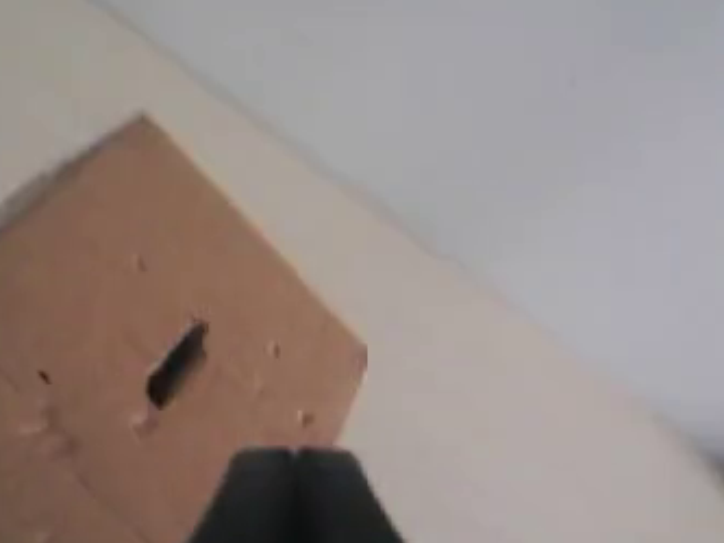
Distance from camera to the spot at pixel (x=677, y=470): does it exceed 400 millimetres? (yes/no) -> yes
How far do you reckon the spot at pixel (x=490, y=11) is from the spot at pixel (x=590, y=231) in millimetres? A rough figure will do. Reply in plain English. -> Straight-line distance, the spot at pixel (x=490, y=11) to the spot at pixel (x=590, y=231): 205 millimetres.
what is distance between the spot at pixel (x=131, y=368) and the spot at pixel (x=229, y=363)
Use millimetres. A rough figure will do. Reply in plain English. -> Between the spot at pixel (x=131, y=368) and the spot at pixel (x=229, y=363), the distance is 43 millimetres.
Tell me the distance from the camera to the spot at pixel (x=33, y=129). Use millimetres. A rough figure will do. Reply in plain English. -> In this image, the depth of the spot at pixel (x=33, y=129) is roughly 521 millimetres.
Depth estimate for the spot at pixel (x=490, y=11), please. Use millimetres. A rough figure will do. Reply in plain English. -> The spot at pixel (x=490, y=11) lies at roughly 644 millimetres from the camera.
